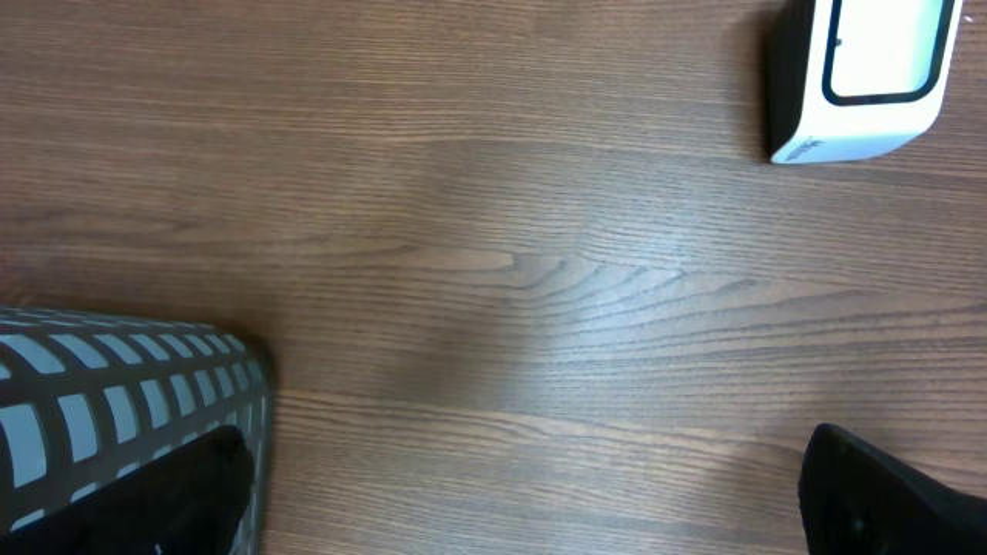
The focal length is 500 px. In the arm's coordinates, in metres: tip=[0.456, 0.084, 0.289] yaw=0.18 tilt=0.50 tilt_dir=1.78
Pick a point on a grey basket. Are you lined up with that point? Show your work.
Grey basket: at (121, 384)
Where the gripper would land: (499, 339)
Error right in the picture ≈ -0.155 m
Error up in the picture ≈ -0.007 m
Picture right, in the arm's axes = (cos(yaw), sin(yaw)) = (cos(0.18), sin(0.18)) = (0.984, 0.179)
Picture up, in the arm's axes = (-sin(yaw), cos(yaw)) = (-0.179, 0.984)
Move = error right · picture right + error up · picture up = -0.155 · (0.984, 0.179) + (-0.007) · (-0.179, 0.984) = (-0.151, -0.035) m
Target = tip + move = (0.456, 0.084) + (-0.151, -0.035) = (0.305, 0.049) m
Length of the move = √((-0.151)² + (-0.035)²) = 0.155 m
Lined up (within 0.02 m)? 0.155 ≥ 0.02, so no
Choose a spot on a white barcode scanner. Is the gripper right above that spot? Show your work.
White barcode scanner: at (858, 51)
Where the gripper would land: (499, 339)
Error right in the picture ≈ 0.222 m
Error up in the picture ≈ 0.188 m
Picture right, in the arm's axes = (cos(yaw), sin(yaw)) = (cos(0.18), sin(0.18)) = (0.984, 0.179)
Picture up, in the arm's axes = (-sin(yaw), cos(yaw)) = (-0.179, 0.984)
Move = error right · picture right + error up · picture up = 0.222 · (0.984, 0.179) + 0.188 · (-0.179, 0.984) = (0.185, 0.225) m
Target = tip + move = (0.456, 0.084) + (0.185, 0.225) = (0.641, 0.309) m
Length of the move = √(0.185² + 0.225²) = 0.291 m
Lined up (within 0.02 m)? 0.291 ≥ 0.02, so no
